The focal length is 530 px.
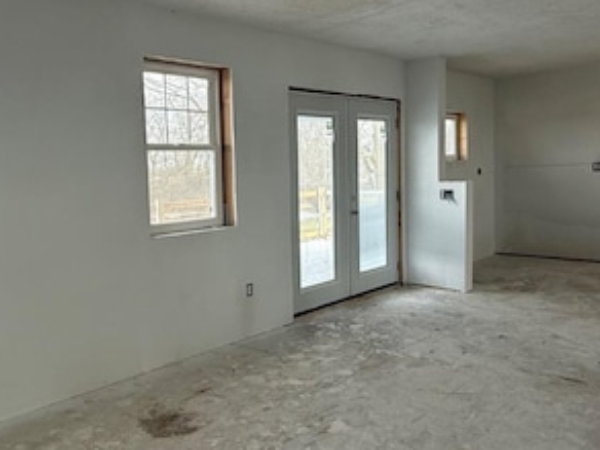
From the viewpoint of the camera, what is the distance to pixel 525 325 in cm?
478

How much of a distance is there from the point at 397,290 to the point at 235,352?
2.55 metres

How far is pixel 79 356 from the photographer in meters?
3.32

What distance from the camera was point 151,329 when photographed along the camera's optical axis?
3.74 metres

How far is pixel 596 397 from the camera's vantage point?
3374 millimetres

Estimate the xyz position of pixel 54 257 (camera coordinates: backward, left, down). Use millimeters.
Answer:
(-3156, 1554, 202)

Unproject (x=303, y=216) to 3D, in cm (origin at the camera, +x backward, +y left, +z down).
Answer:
(-506, 1, -9)

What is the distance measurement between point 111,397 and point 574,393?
2.87 metres

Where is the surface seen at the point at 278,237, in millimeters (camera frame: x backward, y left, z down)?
(-4726, 227, 102)

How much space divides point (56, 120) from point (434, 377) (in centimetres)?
297

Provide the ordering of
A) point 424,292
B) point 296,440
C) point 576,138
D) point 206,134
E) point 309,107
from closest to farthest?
1. point 296,440
2. point 206,134
3. point 309,107
4. point 424,292
5. point 576,138

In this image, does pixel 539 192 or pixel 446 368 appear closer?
pixel 446 368

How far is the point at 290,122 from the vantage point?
483 cm

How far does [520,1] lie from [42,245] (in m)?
3.81

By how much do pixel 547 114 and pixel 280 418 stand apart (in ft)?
21.5

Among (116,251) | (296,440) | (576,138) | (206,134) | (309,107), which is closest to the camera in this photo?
(296,440)

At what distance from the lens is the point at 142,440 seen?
2779mm

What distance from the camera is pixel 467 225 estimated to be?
5.92 m

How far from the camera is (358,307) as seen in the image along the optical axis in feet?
17.8

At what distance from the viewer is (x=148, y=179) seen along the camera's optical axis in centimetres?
372

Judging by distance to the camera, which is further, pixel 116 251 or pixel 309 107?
pixel 309 107

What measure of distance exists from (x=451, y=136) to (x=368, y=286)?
2916mm

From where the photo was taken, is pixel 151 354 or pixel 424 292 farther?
pixel 424 292
